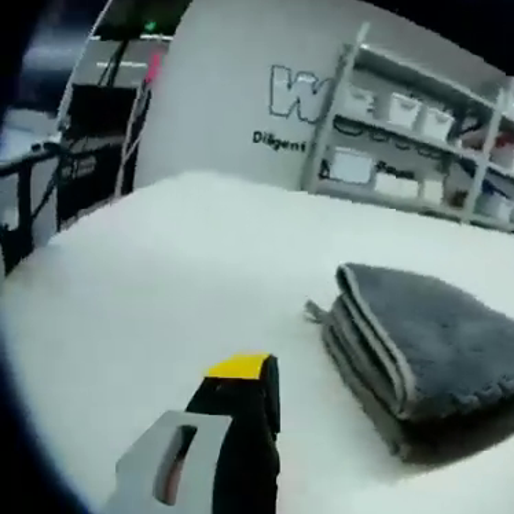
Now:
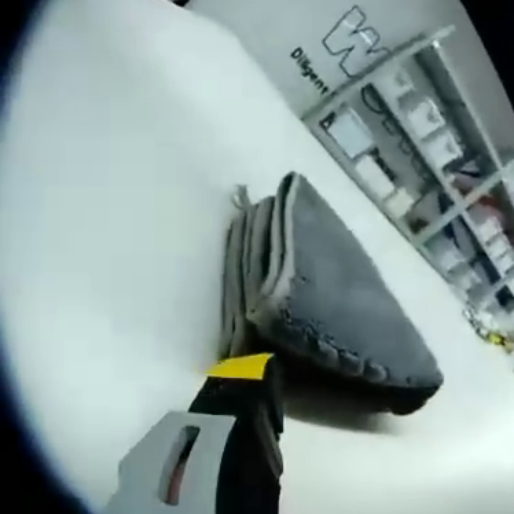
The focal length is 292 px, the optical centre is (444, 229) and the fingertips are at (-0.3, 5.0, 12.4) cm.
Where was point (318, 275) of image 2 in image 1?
[424, 346]
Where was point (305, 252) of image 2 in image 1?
[402, 335]
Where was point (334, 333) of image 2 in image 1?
[464, 382]
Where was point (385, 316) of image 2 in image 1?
[494, 334]
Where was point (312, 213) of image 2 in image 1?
[382, 290]
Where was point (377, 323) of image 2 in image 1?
[490, 346]
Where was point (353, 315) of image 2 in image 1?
[470, 355]
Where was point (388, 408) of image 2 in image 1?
out of view
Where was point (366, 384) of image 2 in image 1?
[507, 399]
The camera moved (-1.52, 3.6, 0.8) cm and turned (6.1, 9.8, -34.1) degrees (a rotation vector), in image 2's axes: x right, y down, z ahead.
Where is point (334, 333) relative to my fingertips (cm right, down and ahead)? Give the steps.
In image 1: (464, 382)
Lens distortion: too large to triangulate
Depth ≈ 14.1 cm
Right of the camera ≈ -5.9 cm
Down from the camera ≈ 5.5 cm
From the fingertips = (right, down, depth) − fingertips = (-5.9, 5.5, 14.1) − (-0.3, 5.0, 12.4) = (-5.6, 0.5, 1.7) cm
Between the fingers? no
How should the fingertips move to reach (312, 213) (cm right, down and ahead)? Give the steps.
In image 1: (382, 290)
Lens distortion: small
Without the rotation = (382, 290) rotated by (-6.1, -9.8, 34.1) degrees = (293, 261)
Disparity in y = 261 − 213 = 48 px
Pixels from centre = 261 − 229 = 32 px
Depth = (focal length × move down − pixels from centre × move ahead) / disparity = (292 × 3.6 − 32 × 0.8) / 48 = (1051.2 − 25.6) / 48 = 1025.6 / 48 = 21.4 cm
Right of the camera ≈ -10.4 cm
Down from the camera ≈ -1.2 cm
From the fingertips = (right, down, depth) − fingertips = (-10.4, -1.2, 21.4) − (-0.3, 5.0, 12.4) = (-10.1, -6.2, 9.0) cm
Between the fingers? no
